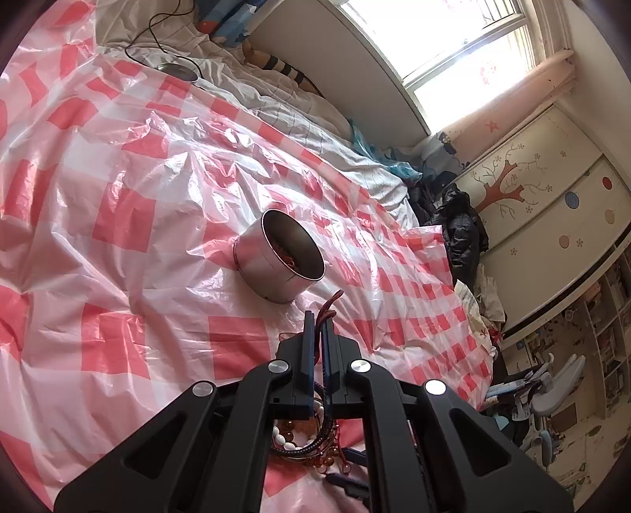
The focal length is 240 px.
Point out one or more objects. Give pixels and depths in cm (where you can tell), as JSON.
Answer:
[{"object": "window", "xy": [453, 43]}, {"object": "round metal tin", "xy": [282, 260]}, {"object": "cable", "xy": [154, 38]}, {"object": "wardrobe", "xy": [552, 189]}, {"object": "pink checked plastic sheet", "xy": [118, 205], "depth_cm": 15.6}]

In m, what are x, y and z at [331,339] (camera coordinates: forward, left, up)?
(0.099, -0.007, -0.035)

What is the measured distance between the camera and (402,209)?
99.7cm

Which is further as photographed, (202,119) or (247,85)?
(247,85)

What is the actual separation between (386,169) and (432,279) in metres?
0.554

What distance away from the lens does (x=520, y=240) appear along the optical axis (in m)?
1.244

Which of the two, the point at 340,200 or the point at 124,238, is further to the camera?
the point at 340,200

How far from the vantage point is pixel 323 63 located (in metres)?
0.809

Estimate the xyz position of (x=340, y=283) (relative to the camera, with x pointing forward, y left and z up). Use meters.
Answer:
(0.367, -0.041, -0.040)

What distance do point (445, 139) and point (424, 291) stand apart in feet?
3.317

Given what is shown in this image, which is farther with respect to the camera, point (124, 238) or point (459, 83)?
point (459, 83)

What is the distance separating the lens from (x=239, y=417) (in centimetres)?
5.5

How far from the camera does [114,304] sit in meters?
0.137

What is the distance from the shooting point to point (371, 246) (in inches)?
22.68

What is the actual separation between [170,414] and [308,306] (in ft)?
0.822

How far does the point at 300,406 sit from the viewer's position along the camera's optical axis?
67mm

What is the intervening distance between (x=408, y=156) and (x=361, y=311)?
4.160 feet

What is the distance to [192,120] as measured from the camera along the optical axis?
291 millimetres
